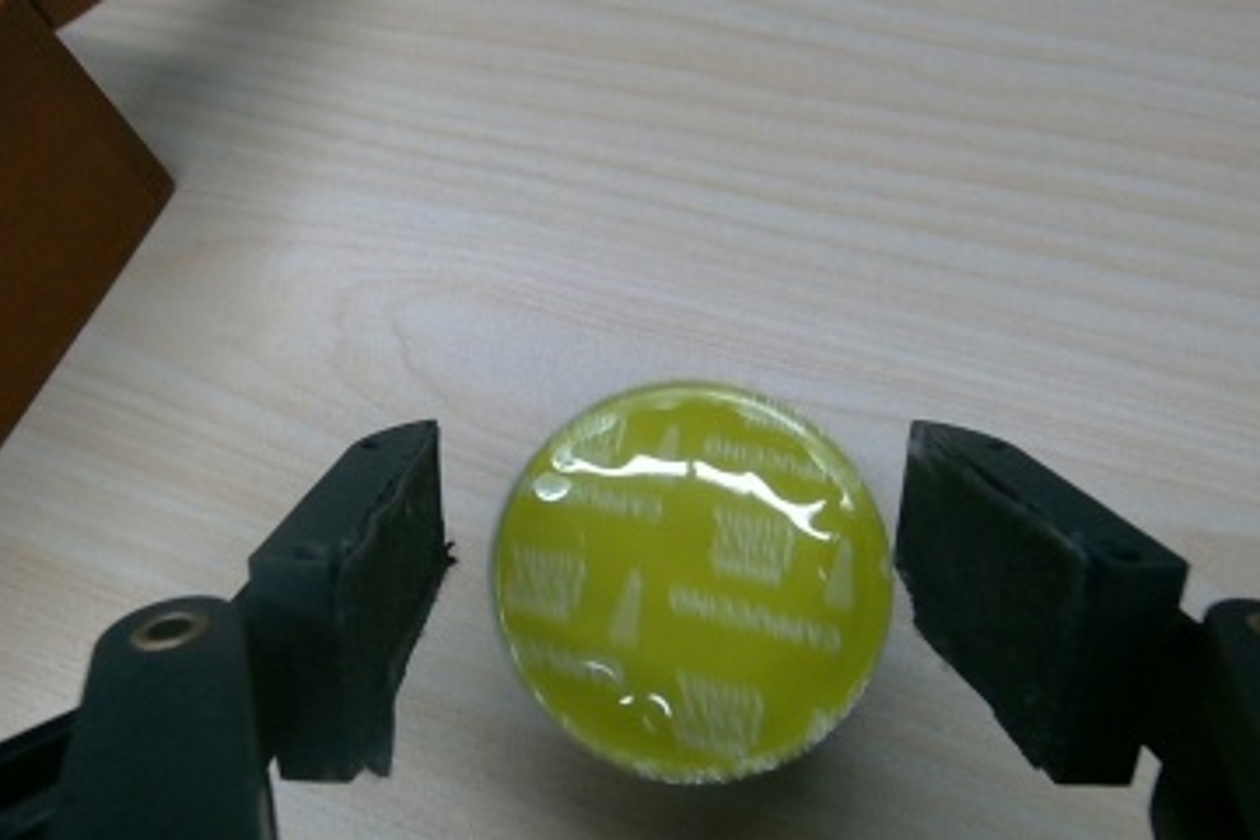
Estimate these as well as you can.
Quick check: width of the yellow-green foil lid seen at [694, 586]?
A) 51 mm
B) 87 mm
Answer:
A
